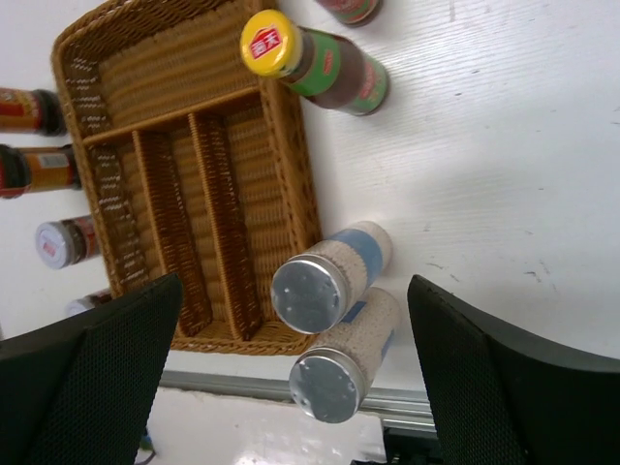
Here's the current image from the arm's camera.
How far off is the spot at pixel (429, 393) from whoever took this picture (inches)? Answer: 4.8 in
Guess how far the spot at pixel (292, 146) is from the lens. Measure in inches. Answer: 14.4 in
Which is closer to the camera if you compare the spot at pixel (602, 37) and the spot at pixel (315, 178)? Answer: The spot at pixel (602, 37)
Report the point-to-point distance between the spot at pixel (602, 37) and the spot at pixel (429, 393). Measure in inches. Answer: 12.6 in
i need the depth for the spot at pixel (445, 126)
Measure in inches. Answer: 13.6 in
